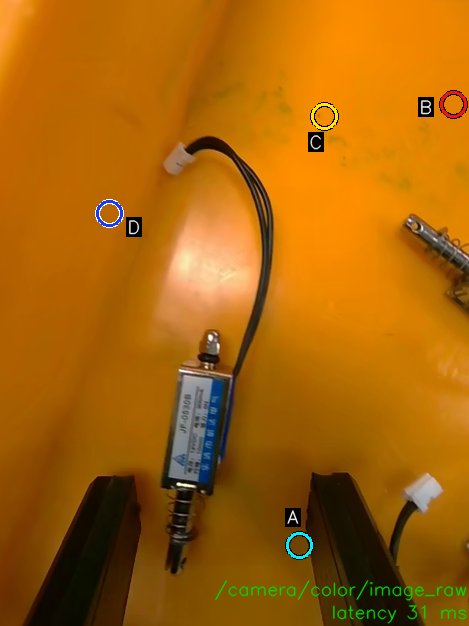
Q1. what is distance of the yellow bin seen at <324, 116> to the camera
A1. 11.5 centimeters

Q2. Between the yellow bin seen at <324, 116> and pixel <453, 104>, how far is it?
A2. 4.1 centimeters

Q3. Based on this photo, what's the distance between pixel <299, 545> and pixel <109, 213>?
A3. 10.2 centimeters

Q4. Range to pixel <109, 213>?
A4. 8.9 centimeters

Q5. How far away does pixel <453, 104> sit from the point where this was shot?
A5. 11.7 centimeters

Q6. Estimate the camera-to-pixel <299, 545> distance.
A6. 10.9 centimeters

